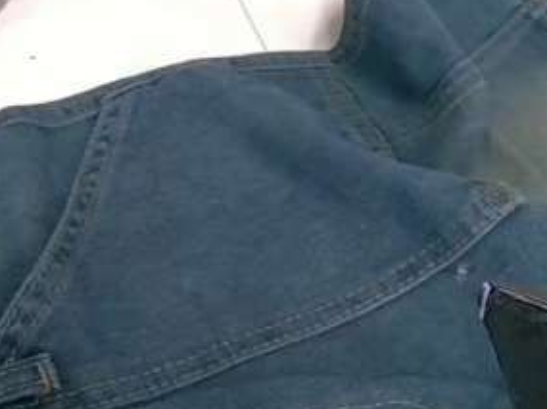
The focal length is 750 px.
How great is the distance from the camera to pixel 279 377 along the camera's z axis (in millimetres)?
244

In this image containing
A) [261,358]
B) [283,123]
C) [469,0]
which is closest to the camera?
[261,358]

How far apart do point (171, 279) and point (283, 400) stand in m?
0.058

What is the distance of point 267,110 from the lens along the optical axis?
32.8 cm

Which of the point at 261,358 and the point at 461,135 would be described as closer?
the point at 261,358

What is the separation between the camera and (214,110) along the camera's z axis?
0.322 metres

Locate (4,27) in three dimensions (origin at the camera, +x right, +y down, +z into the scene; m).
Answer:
(-0.122, -0.081, 0.335)

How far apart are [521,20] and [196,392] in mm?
297

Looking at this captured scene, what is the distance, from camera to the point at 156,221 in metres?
0.278

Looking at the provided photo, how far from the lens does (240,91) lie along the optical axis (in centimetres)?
33.2

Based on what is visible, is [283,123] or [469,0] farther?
[469,0]

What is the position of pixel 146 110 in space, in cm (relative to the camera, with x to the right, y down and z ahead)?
(-5.3, -3.9, 31.2)

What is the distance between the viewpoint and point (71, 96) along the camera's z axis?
1.010 feet

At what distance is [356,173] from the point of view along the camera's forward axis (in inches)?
12.31

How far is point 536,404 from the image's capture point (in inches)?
3.67

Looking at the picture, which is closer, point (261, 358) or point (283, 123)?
point (261, 358)

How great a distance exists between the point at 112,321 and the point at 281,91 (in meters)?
0.141

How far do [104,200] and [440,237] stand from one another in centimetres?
12.9

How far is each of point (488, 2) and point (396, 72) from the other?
0.106 metres

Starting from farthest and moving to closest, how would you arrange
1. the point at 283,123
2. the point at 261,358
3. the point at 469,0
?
the point at 469,0
the point at 283,123
the point at 261,358

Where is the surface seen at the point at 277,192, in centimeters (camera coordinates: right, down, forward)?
(0.1, -0.4, 30.0)

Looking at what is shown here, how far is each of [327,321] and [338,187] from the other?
65mm

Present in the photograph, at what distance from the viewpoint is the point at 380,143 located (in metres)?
0.335
